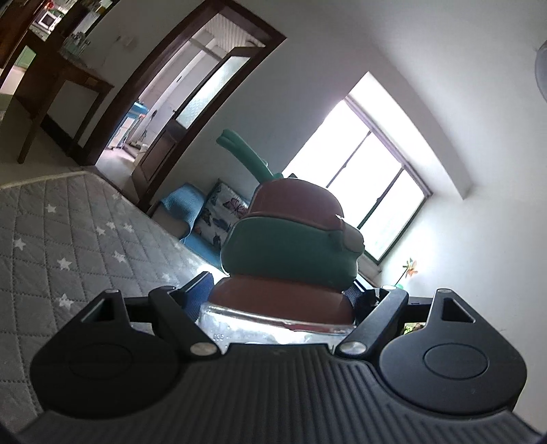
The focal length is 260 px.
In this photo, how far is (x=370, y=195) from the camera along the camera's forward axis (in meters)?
3.499

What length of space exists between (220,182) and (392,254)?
2.863 metres

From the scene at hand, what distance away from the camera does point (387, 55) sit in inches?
88.88

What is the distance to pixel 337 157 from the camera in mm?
3284

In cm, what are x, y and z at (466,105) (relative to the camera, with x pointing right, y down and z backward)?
(201.1, -117.5, -199.8)

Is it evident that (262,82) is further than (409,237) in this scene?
No

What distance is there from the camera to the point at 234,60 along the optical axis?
8.448 feet

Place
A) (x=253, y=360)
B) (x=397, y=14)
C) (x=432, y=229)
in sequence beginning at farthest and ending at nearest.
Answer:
1. (x=432, y=229)
2. (x=397, y=14)
3. (x=253, y=360)

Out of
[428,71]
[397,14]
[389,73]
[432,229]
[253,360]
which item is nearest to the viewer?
[253,360]

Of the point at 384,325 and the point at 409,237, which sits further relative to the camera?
the point at 409,237

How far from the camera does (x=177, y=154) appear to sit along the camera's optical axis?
2.131 metres

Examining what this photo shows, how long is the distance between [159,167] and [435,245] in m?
3.484

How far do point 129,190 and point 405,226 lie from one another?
3904 mm

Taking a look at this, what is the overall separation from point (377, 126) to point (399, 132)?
36.2 cm

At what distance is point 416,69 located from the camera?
2.141 m

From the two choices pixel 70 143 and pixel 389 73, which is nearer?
pixel 70 143

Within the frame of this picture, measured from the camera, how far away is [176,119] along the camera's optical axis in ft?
9.172

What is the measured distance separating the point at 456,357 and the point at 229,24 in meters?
3.488

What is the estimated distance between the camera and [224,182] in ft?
6.937

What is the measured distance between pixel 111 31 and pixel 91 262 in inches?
107.61

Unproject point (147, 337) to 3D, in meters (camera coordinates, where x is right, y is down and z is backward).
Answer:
(-0.040, 0.037, -0.064)

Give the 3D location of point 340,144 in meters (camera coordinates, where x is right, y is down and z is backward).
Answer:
(0.822, -0.931, -3.255)

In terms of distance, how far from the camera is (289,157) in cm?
232.8
